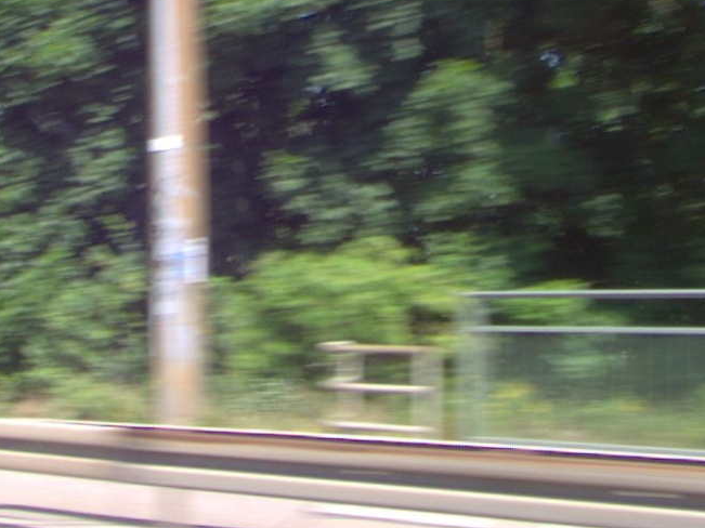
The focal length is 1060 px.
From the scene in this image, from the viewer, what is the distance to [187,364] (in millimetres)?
10556

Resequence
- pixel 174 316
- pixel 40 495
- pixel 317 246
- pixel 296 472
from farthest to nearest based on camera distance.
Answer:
pixel 317 246, pixel 174 316, pixel 40 495, pixel 296 472

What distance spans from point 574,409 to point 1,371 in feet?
19.8

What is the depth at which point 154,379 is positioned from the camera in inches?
423

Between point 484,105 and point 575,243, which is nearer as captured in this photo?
point 484,105

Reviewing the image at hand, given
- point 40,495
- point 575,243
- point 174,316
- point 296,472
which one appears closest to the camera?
point 296,472

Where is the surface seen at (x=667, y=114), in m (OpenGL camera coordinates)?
(5.30, 2.49, -19.88)

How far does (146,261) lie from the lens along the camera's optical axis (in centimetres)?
1187

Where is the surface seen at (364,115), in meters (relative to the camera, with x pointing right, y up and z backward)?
(0.09, 1.59, -12.11)

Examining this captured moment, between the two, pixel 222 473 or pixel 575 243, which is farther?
pixel 575 243

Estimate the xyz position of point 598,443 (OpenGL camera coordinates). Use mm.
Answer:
(1912, -1389, -9009)

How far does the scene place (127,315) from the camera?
11575mm

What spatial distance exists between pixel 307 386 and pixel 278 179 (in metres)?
2.17

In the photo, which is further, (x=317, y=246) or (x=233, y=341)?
(x=317, y=246)

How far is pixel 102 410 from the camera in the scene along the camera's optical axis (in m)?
10.3

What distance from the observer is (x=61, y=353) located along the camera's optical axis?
11.2 m

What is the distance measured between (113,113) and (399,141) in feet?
11.6

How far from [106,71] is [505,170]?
4.67 meters

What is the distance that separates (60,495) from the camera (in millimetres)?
7511

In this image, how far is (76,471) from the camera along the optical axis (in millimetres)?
6036

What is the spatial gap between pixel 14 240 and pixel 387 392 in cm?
453

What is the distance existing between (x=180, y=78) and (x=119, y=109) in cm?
221

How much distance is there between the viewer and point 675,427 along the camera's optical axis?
10348 mm
